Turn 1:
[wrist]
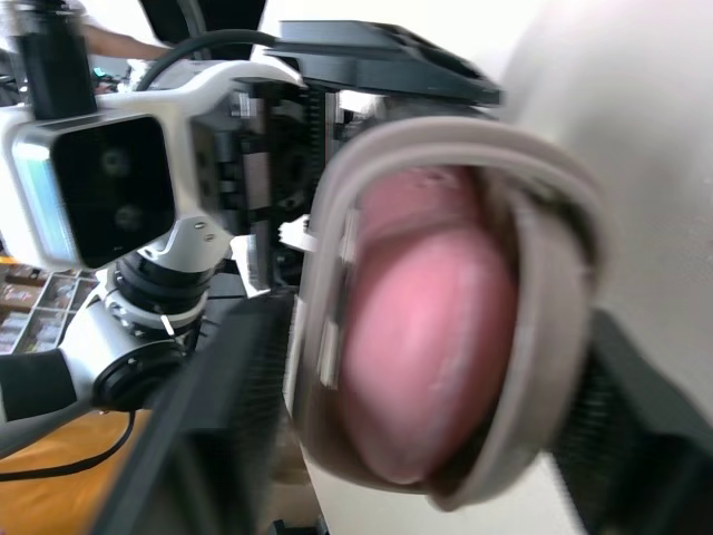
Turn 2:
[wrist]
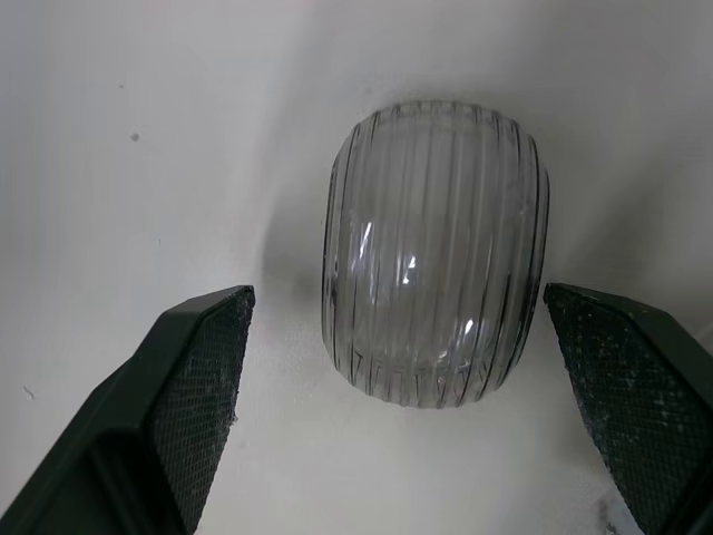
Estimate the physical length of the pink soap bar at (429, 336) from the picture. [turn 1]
4.9 centimeters
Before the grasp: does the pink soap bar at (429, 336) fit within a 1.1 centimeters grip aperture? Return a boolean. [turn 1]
false
